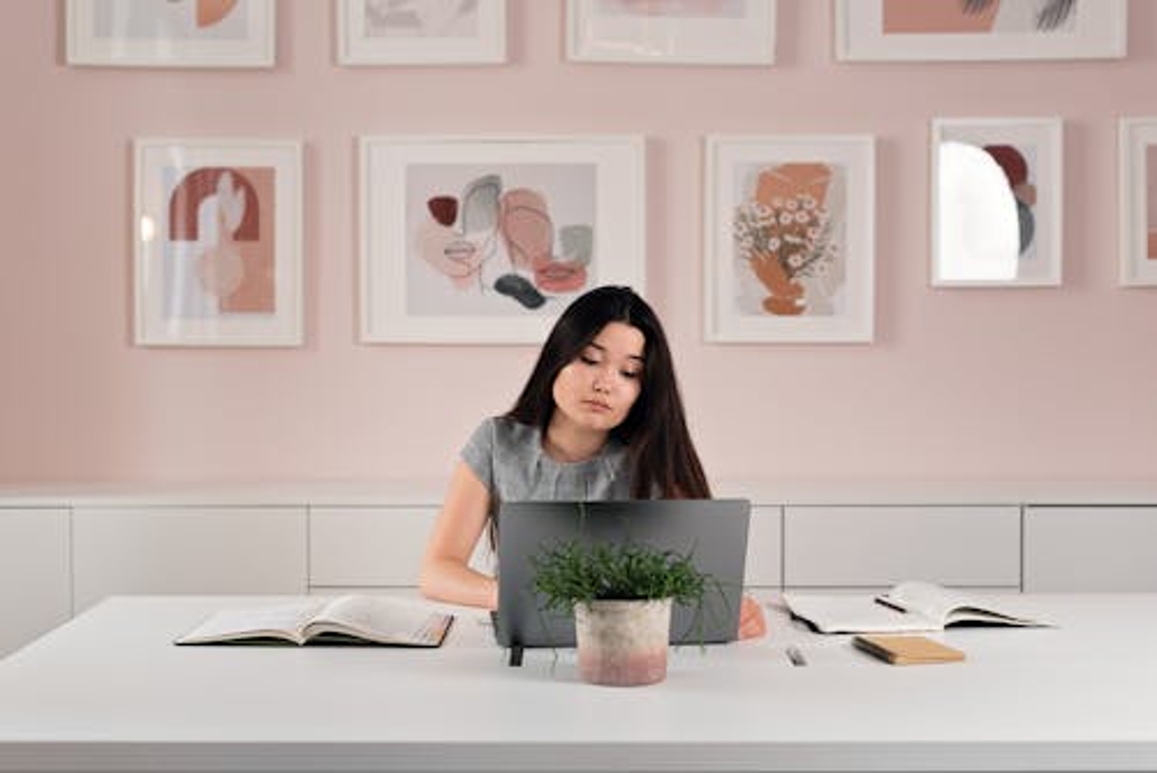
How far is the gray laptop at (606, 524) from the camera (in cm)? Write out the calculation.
Endpoints: (497, 579), (745, 576)
Real span ≈ 37.5 cm
Span in the image = sqrt((745 - 497)^2 + (579 - 576)^2) = 248 px
Focal length ≈ 1460 px
Distance = focal length * real span / span in the image = 1460 * 37.5 / 248 = 220.8 cm
